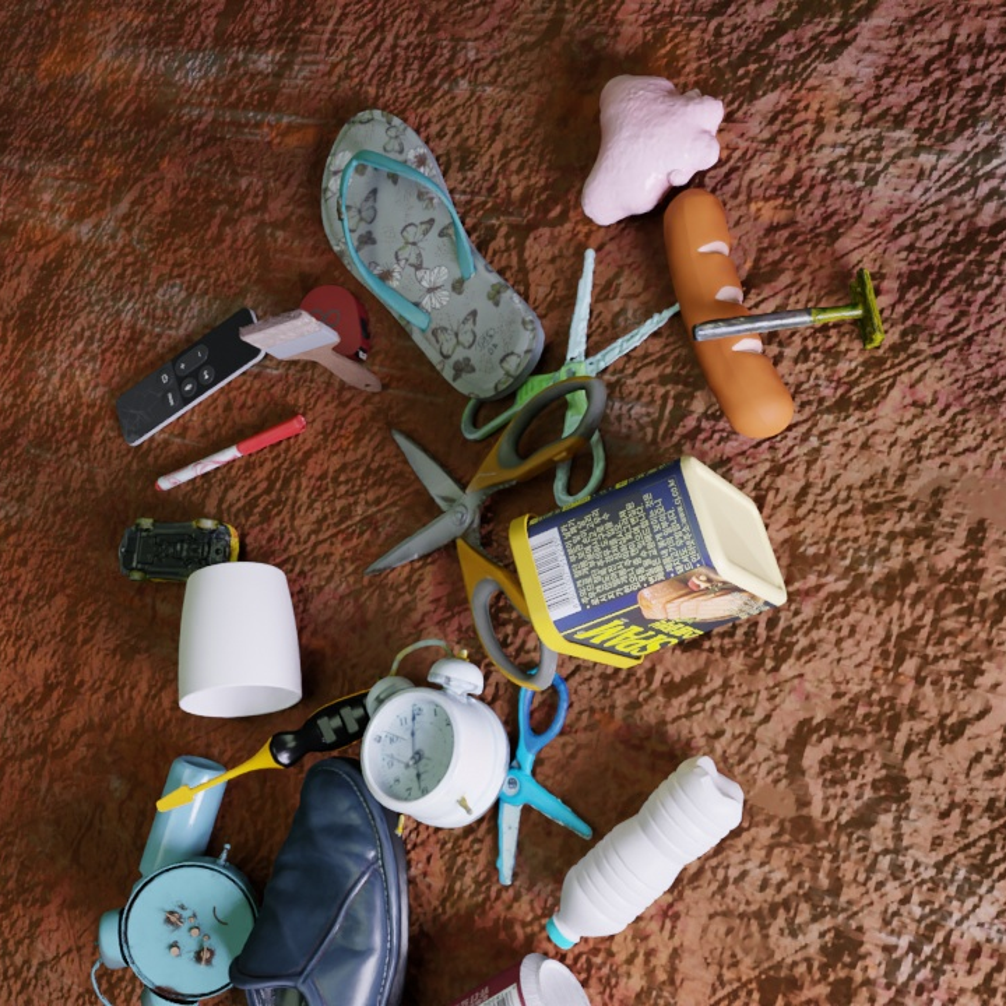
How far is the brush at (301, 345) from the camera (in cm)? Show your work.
Edges: (239, 331), (379, 382)
True size across the line of sight ≈ 9.8 cm
Size in the image = √((379 - 239)² + (382 - 331)²) = 149 px
Focal length ≈ 1280 px
Distance from the camera = focal length · true size / size in the image = 1280 · 9.8 / 149 = 84.2 cm
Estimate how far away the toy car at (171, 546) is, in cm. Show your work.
Edges: (117, 550), (240, 550)
True size across the line of sight ≈ 9.1 cm
Size in the image = 240 - 117 = 123 px
Distance from the camera = focal length · true size / size in the image = 1280 · 9.1 / 123 = 94.7 cm
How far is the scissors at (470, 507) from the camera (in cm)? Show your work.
Edges: (589, 378), (529, 689)
True size across the line of sight ≈ 20.1 cm
Size in the image = √((589 - 529)² + (689 - 378)²) = 317 px
Distance from the camera = focal length · true size / size in the image = 1280 · 20.1 / 317 = 81.2 cm
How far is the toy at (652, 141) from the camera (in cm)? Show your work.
Edges: (623, 74), (622, 220)
True size across the line of sight ≈ 9.1 cm
Size in the image = √((623 - 622)² + (220 - 74)²) = 146 px
Distance from the camera = focal length · true size / size in the image = 1280 · 9.1 / 146 = 79.8 cm
